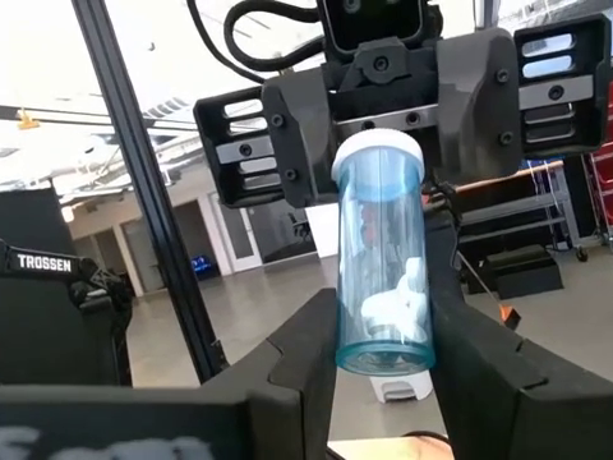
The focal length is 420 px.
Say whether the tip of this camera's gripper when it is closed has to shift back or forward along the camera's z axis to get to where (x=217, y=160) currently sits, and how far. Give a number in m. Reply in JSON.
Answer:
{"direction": "forward", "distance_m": 0.102}

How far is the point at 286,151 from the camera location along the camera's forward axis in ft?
0.62

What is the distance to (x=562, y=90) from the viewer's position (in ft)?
0.56

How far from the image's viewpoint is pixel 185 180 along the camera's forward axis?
4.98 m

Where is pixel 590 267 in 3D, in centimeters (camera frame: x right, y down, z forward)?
(252.8, 33.5, 344.6)

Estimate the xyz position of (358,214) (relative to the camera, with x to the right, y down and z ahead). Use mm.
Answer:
(14, -4, 108)

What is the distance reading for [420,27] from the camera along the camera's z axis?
194 mm

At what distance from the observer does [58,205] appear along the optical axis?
225.9cm

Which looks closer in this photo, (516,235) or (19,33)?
(19,33)

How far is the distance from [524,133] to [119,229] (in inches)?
196.56

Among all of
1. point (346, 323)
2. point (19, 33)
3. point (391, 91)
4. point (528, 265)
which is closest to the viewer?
point (346, 323)

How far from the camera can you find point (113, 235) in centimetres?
462.7

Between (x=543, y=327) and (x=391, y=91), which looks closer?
(x=391, y=91)

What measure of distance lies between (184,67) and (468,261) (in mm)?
3283

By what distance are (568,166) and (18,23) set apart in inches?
169.87

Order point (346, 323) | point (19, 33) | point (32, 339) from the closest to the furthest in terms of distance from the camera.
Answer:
1. point (346, 323)
2. point (32, 339)
3. point (19, 33)

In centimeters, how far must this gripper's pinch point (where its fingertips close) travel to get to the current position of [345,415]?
266.7

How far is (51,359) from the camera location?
6.734ft

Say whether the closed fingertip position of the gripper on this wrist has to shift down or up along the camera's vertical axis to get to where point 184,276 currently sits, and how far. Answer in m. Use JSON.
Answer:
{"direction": "down", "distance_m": 0.048}

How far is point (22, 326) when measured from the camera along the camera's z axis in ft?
6.51

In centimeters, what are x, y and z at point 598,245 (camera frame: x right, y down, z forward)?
(279.9, 15.3, 370.9)

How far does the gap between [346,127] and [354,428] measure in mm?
2493

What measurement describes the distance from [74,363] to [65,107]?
1912 mm

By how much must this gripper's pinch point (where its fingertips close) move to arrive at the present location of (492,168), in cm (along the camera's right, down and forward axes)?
(6.1, -4.6, 6.3)

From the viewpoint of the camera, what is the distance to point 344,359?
3.57 inches

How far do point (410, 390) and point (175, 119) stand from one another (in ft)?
11.13
